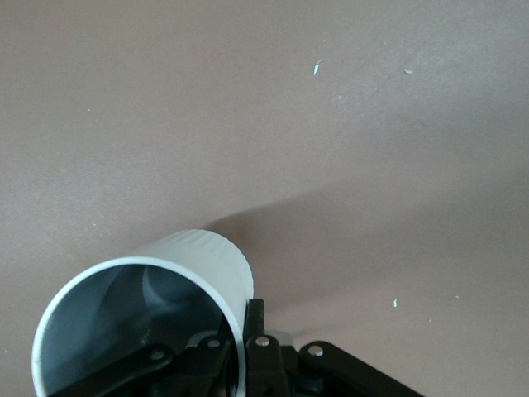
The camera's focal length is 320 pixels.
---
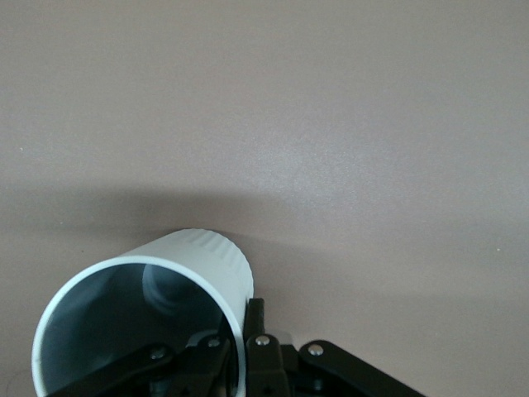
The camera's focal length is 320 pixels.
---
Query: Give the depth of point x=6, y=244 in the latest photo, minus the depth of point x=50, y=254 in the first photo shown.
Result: -4.5 centimeters
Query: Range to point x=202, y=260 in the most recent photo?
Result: 14.5 centimeters
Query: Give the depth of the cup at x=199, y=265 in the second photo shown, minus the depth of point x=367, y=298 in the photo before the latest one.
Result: -10.3 centimeters
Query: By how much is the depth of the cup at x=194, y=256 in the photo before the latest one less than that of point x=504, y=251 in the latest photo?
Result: 7.8 centimeters
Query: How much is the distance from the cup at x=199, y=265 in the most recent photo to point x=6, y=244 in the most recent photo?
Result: 15.7 centimeters
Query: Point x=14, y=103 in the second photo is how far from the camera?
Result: 20.4 centimeters
